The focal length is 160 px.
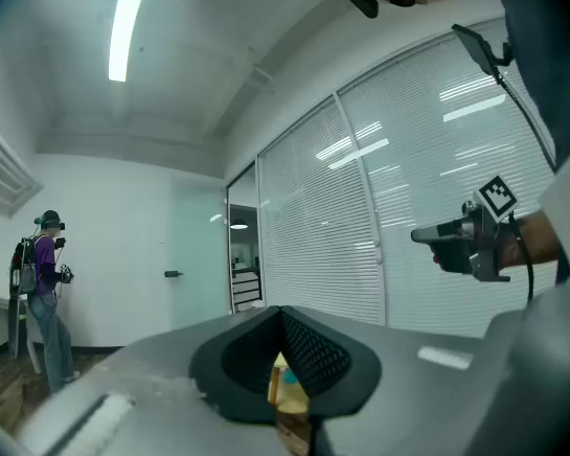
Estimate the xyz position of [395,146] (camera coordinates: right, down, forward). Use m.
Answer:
(0.660, -0.469, 0.770)

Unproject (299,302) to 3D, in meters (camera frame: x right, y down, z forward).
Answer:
(0.127, 0.623, 1.251)

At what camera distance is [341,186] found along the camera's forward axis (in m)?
1.036

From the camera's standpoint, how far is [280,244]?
1.451 m

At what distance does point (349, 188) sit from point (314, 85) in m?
1.084

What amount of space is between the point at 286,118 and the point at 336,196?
102.1cm

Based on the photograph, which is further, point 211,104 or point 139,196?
point 211,104

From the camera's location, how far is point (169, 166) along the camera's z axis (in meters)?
1.898

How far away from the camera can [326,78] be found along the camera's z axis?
1052mm

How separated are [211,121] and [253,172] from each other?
1197 mm

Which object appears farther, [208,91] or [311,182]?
[208,91]

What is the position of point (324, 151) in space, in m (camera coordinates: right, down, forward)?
(0.314, -0.592, 1.134)

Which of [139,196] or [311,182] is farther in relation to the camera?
[139,196]

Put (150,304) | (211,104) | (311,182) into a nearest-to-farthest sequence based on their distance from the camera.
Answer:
(311,182) → (150,304) → (211,104)

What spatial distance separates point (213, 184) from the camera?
2.276 meters

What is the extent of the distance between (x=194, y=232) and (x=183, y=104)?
2.009m

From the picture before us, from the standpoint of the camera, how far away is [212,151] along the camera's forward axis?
2.423m

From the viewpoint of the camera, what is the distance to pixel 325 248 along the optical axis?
111.6 centimetres

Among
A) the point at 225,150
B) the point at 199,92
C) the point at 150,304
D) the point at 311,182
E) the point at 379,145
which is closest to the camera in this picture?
the point at 379,145

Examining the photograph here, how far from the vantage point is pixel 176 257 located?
176.9 centimetres

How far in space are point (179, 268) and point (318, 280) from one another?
5.715ft

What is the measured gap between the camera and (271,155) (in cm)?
162.0

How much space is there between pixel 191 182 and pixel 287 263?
1.827 meters
